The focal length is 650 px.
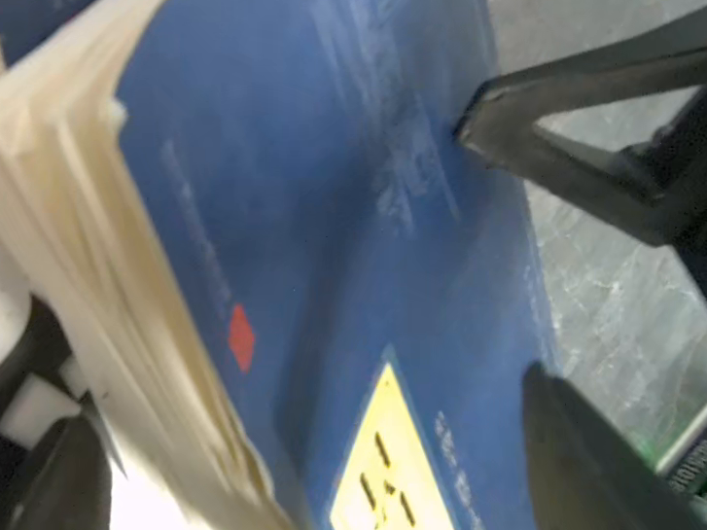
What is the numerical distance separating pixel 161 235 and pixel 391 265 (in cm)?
6.8

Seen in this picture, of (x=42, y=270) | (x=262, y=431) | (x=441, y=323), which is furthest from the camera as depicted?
(x=441, y=323)

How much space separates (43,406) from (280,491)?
4.3cm

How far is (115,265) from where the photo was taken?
7.9 cm

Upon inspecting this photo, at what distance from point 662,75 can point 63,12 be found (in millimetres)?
132

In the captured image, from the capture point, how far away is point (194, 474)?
3.89 inches

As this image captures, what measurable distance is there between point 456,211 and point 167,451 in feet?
0.32

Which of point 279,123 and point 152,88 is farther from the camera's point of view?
point 279,123

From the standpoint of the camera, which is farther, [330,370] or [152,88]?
[330,370]

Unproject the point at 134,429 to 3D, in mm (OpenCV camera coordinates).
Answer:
(-33, 23, 96)

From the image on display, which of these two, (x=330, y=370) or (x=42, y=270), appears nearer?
(x=42, y=270)

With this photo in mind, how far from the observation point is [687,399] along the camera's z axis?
1.382 ft

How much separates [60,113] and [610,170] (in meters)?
0.15

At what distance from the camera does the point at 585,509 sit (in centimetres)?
9.5

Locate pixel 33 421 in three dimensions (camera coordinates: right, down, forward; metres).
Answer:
(-0.056, 0.027, 0.109)

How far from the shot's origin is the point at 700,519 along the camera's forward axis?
8.7 centimetres

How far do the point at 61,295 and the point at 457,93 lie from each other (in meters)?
0.12

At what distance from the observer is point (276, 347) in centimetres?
10.7

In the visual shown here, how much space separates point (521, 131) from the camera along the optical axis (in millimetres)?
175

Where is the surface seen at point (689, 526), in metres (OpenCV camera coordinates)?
(0.033, 0.025, 0.085)

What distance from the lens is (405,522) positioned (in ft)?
0.49

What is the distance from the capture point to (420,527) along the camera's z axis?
0.506ft

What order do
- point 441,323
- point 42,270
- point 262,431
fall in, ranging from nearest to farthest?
1. point 42,270
2. point 262,431
3. point 441,323
